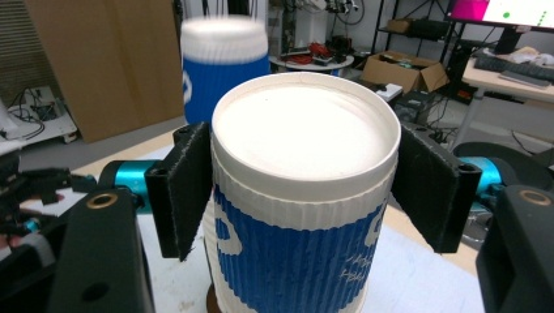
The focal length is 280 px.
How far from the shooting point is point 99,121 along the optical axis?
188.0cm

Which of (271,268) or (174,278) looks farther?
(174,278)

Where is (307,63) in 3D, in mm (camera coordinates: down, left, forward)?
(-985, -330, 2979)

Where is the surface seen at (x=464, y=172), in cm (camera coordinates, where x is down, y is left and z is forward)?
(0.4, -4.8, 7.1)

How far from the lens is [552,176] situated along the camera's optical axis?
0.968m

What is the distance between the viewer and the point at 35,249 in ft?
0.214

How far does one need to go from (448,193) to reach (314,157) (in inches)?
1.45

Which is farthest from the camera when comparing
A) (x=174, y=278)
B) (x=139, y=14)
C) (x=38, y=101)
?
(x=38, y=101)

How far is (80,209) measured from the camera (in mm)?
65

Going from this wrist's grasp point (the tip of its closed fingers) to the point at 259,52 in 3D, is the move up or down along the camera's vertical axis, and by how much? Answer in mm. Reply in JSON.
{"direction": "up", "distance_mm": 79}

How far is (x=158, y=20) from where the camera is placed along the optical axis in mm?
1806

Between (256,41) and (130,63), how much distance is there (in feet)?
6.397

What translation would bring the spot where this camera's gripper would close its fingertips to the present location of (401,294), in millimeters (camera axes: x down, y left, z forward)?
(190, -172, 293)

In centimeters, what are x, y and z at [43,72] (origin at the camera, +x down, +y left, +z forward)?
(-65.4, 179.9, 217.5)

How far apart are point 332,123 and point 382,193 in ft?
0.090

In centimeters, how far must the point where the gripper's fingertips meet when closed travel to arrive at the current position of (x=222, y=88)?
10.5

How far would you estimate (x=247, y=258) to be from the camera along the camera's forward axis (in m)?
0.089

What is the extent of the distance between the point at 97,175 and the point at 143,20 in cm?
150.0

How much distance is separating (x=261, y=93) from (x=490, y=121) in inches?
75.10

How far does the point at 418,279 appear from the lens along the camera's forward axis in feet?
1.395

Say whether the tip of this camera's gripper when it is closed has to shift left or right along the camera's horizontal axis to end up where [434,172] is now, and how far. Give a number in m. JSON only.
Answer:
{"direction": "right", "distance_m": 0.036}

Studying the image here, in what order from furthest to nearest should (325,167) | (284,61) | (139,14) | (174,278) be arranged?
(284,61) → (139,14) → (174,278) → (325,167)

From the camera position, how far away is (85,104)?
1786 millimetres

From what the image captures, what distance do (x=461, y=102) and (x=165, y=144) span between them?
8.951 feet

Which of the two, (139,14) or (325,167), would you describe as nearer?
(325,167)

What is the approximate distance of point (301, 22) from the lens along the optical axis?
300.6 centimetres

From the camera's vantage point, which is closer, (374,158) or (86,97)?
(374,158)
